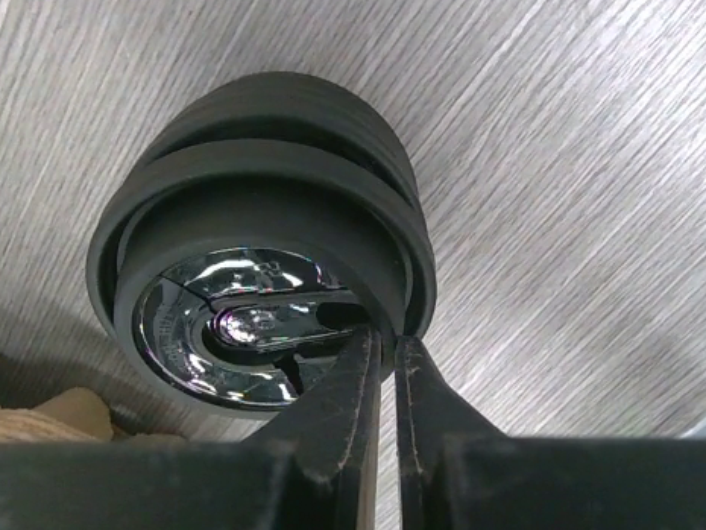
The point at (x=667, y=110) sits 7.1 inches from the camera.
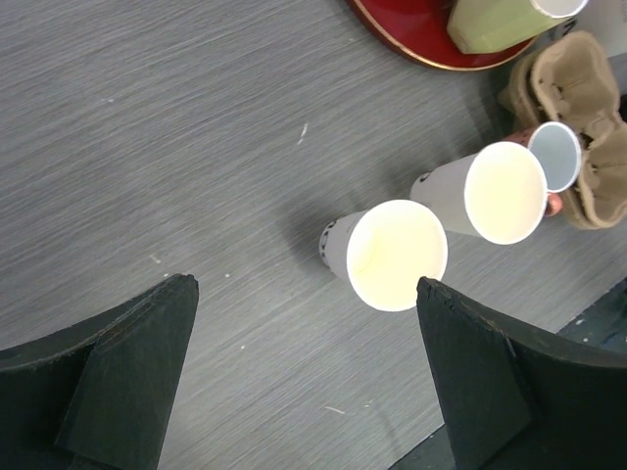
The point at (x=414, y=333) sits 17.2 inches from the camera.
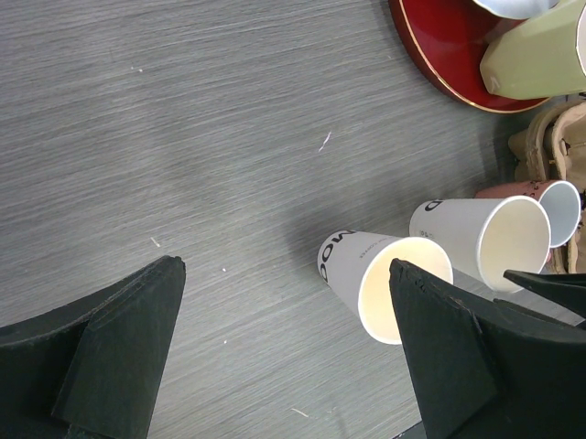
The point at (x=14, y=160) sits 10.7 inches from the camera.
